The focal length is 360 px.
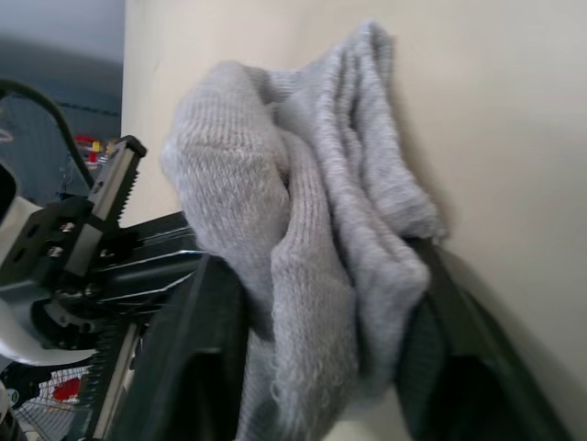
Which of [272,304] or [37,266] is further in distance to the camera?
[37,266]

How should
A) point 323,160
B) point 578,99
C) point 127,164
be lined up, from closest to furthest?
point 578,99 < point 323,160 < point 127,164

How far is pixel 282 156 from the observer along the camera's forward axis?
7.7 centimetres

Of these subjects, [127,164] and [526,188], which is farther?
[127,164]

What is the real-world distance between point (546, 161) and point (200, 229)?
0.214ft

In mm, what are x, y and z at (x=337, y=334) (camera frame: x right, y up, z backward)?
(8, -21, -64)

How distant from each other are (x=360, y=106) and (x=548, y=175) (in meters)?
0.04

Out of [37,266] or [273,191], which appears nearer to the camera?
[273,191]

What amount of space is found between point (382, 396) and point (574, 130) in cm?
6.2

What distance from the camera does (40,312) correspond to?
115 mm

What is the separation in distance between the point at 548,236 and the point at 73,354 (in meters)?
0.15

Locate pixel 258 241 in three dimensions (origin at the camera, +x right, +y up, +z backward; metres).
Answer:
(-0.007, -0.004, -0.068)

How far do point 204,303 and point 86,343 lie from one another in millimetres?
92

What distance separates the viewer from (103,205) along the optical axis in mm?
129

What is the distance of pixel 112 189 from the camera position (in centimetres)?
13.5

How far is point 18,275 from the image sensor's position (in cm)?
11.0

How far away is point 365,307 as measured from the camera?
0.220ft

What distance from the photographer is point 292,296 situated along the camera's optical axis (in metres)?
0.06

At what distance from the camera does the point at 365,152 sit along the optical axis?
86 mm

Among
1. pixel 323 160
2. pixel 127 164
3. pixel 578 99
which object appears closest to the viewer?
pixel 578 99

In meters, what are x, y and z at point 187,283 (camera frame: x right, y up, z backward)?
(-0.020, -0.012, -0.068)

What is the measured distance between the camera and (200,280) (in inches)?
2.60

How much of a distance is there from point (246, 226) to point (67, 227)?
84 mm
